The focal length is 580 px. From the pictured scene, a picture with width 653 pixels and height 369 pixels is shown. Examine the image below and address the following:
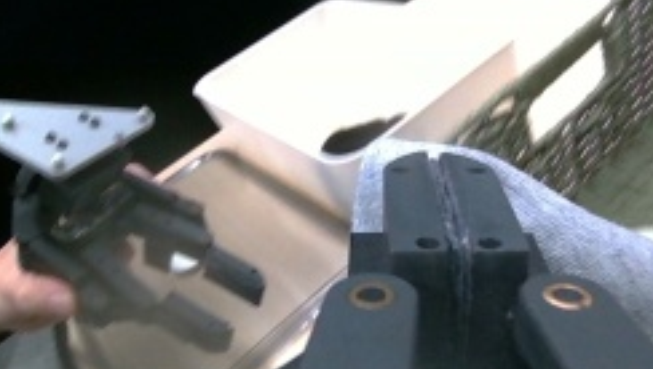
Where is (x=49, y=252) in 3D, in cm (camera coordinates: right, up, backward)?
(-14.2, -3.5, -31.5)

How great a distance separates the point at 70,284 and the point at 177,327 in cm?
5.8

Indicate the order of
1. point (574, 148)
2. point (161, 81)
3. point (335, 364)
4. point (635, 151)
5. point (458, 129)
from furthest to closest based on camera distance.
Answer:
1. point (161, 81)
2. point (635, 151)
3. point (574, 148)
4. point (458, 129)
5. point (335, 364)

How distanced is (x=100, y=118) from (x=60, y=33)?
3.545 feet

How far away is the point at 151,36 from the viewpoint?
137.5cm

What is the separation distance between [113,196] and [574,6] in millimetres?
499

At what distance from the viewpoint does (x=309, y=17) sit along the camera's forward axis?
66.0cm

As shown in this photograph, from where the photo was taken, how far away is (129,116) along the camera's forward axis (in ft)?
1.06

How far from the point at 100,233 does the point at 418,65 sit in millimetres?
370

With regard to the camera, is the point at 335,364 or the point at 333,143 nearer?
the point at 335,364

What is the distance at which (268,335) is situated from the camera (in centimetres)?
40.4

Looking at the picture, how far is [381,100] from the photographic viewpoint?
0.59 m

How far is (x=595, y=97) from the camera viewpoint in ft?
1.16

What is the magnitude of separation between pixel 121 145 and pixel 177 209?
0.06m

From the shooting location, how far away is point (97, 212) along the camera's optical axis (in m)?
0.34

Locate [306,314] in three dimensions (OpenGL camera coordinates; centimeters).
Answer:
(-1.2, -8.8, -40.3)

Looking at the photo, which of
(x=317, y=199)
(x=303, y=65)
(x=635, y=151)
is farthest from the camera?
(x=303, y=65)

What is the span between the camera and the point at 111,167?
34.0cm

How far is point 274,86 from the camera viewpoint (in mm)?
650

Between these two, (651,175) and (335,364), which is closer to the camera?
(335,364)

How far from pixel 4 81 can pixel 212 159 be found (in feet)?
2.68

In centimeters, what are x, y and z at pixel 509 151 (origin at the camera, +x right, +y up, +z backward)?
(10.5, 1.9, -32.3)

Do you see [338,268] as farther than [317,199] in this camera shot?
No
